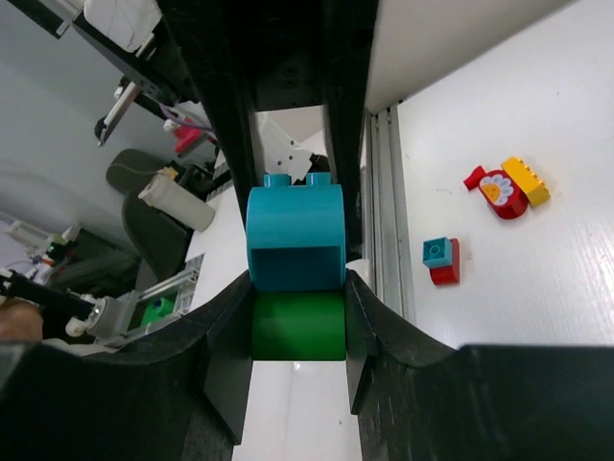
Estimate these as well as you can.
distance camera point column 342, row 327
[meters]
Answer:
About 0.124 meters
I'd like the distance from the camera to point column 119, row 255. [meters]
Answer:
About 2.679 meters
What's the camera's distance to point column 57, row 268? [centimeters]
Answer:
About 239.2 centimeters
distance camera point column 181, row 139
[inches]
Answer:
About 61.0 inches
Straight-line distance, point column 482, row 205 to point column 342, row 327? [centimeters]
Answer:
About 45.3 centimeters
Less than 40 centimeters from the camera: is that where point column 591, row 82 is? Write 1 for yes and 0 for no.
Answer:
0
